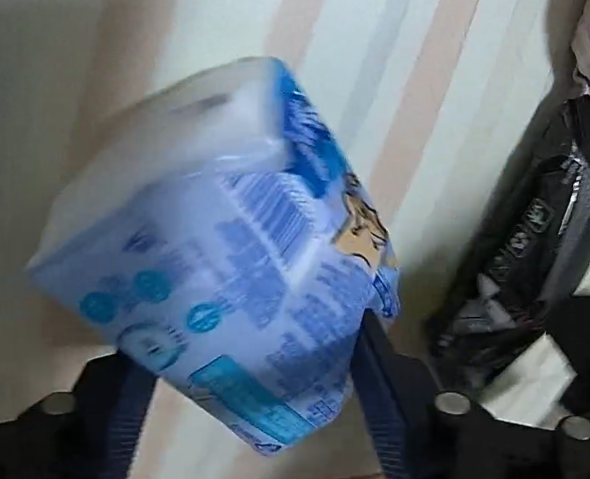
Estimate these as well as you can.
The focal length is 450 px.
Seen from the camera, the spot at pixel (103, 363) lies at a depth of 3 inches.
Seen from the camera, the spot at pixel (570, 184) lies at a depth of 5 inches.
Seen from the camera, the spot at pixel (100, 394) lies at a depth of 3 inches.
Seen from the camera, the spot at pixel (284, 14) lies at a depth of 3 inches.
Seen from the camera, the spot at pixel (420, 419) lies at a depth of 3 inches.
